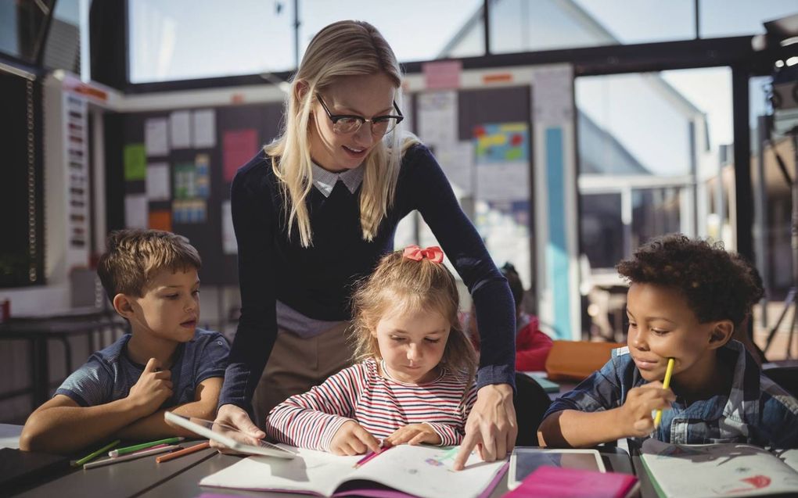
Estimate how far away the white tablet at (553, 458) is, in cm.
93.8
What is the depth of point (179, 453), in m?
1.066
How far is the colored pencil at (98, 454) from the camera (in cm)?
106.9
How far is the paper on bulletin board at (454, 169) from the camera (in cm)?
424.2
